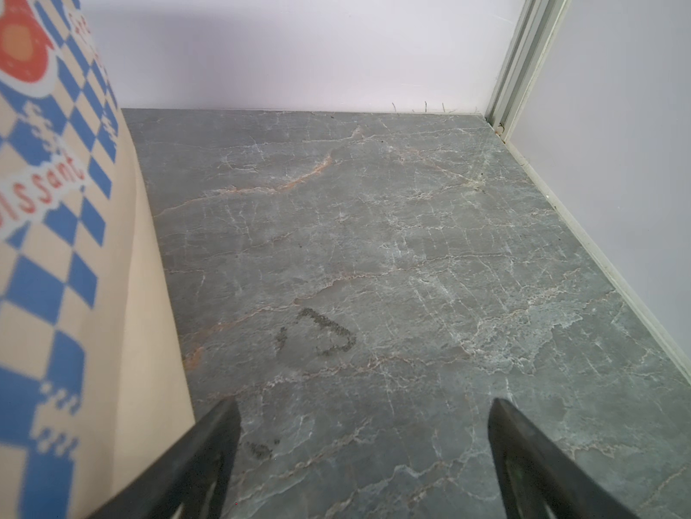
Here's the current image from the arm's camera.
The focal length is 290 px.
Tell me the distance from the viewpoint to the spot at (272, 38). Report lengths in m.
0.352
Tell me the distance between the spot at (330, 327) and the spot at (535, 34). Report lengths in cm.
41.7
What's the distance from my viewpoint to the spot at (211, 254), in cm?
22.7
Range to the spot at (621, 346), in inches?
7.4
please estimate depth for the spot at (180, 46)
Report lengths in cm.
35.2
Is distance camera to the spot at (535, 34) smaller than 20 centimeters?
No
